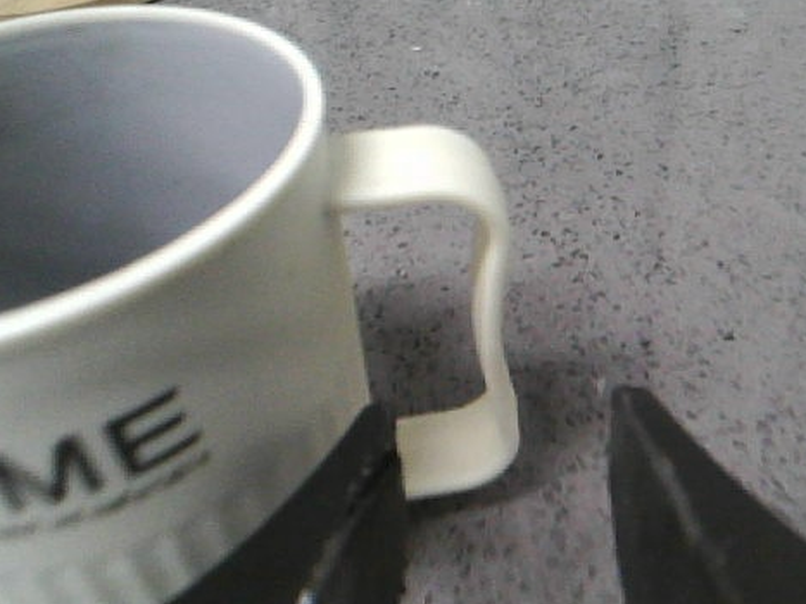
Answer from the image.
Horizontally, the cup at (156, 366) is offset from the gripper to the left.
